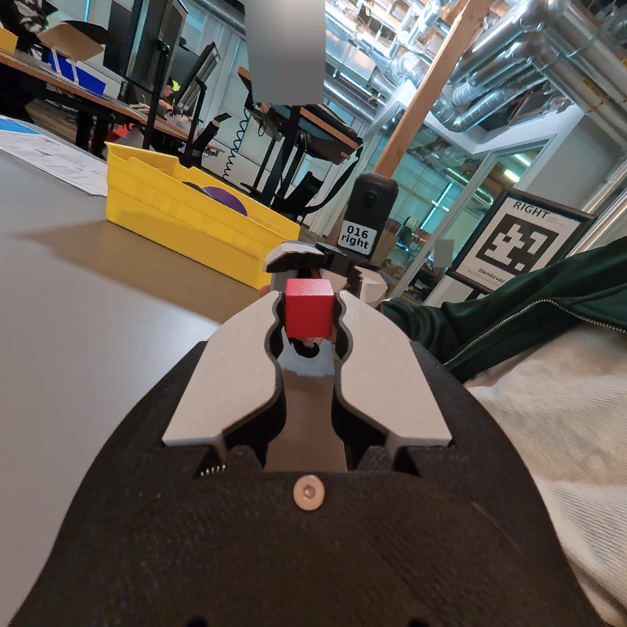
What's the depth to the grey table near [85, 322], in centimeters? About 21.9 centimeters
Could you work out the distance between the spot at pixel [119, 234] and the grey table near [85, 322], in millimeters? About 211 millimeters
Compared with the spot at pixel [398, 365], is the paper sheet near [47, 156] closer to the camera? No
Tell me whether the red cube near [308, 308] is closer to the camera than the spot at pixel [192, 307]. Yes
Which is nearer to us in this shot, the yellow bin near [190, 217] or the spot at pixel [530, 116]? The yellow bin near [190, 217]
